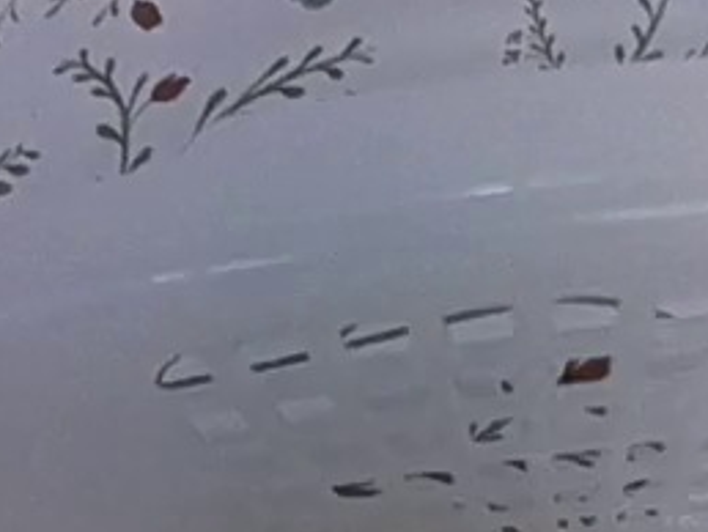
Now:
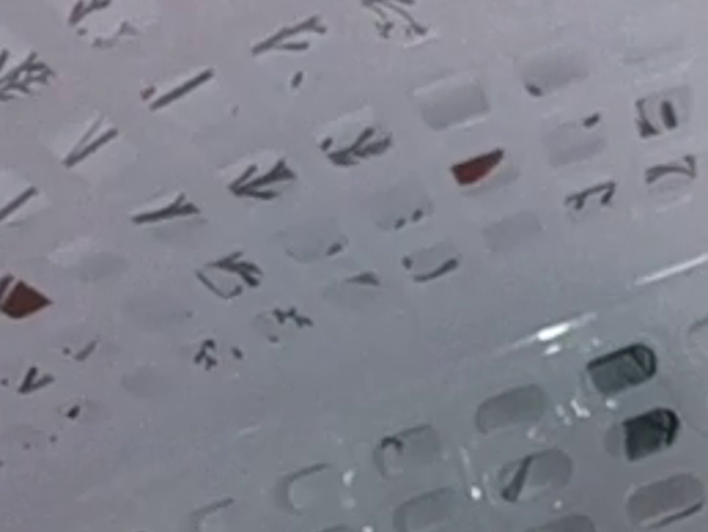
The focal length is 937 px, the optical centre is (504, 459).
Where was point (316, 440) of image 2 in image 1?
out of view
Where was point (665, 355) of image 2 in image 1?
out of view
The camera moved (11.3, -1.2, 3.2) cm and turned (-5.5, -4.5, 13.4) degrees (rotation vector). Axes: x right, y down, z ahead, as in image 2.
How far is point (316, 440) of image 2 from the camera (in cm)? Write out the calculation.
Same point in image 1: out of view, so can't triangulate
Depth by eye ~ 13.6 cm
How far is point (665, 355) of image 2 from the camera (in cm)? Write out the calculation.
Same point in image 1: out of view, so can't triangulate
Depth by eye ~ 13.1 cm
